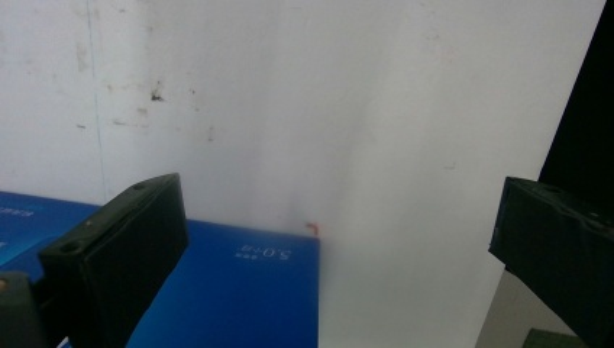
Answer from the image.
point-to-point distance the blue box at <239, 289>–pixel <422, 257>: 13 centimetres
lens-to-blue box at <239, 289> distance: 17 centimetres
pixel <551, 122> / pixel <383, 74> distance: 11 centimetres
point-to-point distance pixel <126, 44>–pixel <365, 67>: 15 centimetres
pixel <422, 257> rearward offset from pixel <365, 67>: 4 centimetres
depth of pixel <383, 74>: 19 centimetres
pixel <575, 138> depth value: 20 centimetres
